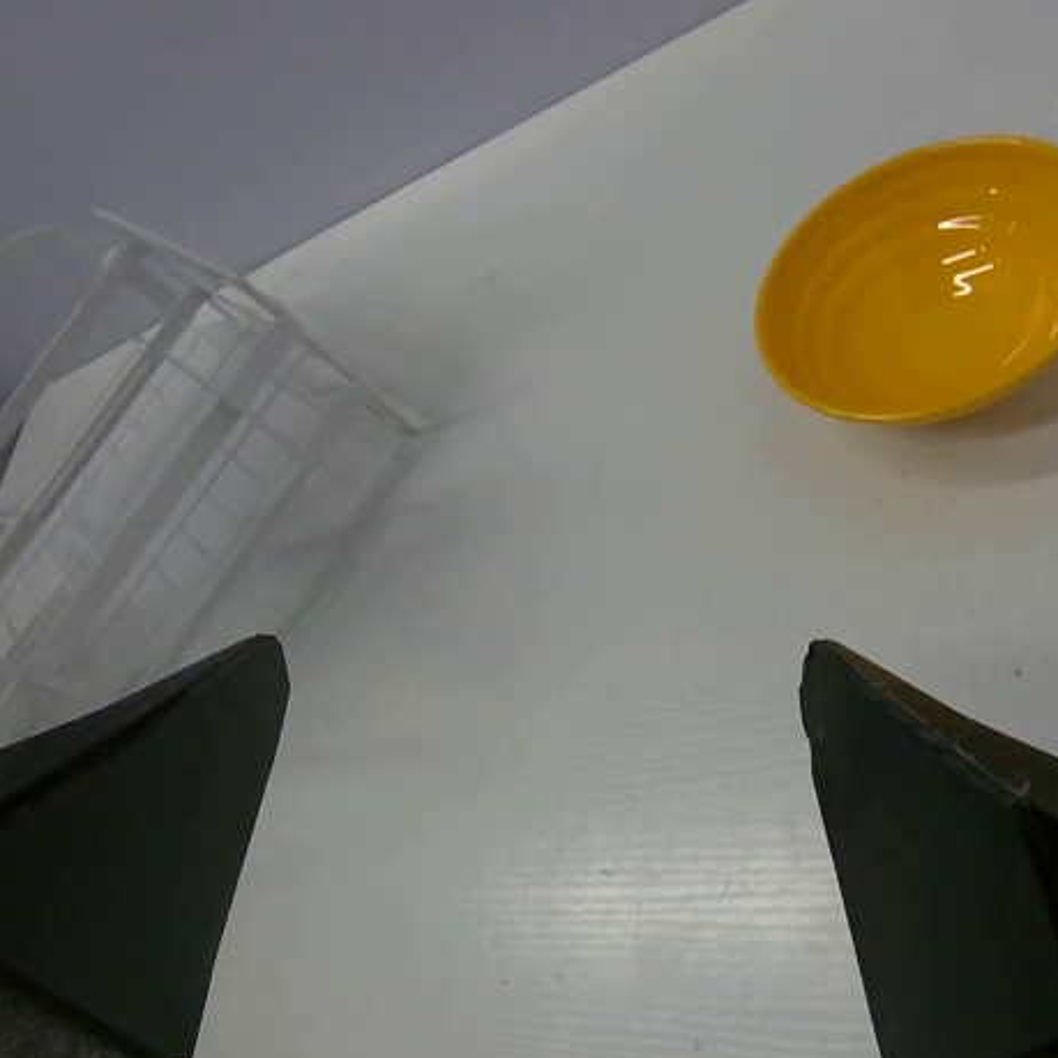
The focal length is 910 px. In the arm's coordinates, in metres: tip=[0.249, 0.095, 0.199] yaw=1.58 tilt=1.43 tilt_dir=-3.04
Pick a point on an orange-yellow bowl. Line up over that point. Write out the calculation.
Orange-yellow bowl: pixel (953, 266)
Going straight down, the gripper lands at: (891, 871)
Offset right in the image ≈ 0.068 m
Offset up in the image ≈ 0.221 m
Image right, in the arm's axes = (cos(yaw), sin(yaw)) = (cos(1.58), sin(1.58)) = (-0.009, 1.000)
Image up, in the arm's axes = (-sin(yaw), cos(yaw)) = (-1.000, -0.009)
Move = offset right × image right + offset up × image up = 0.068 × (-0.009, 1.000) + 0.221 × (-1.000, -0.009) = (-0.222, 0.066) m
Goal = tip + move = (0.249, 0.095) + (-0.222, 0.066) = (0.027, 0.161) m
Distance to move = √((-0.222)² + 0.066²) = 0.232 m
Already lined up (within 0.02 m)? 0.232 ≥ 0.02, so no
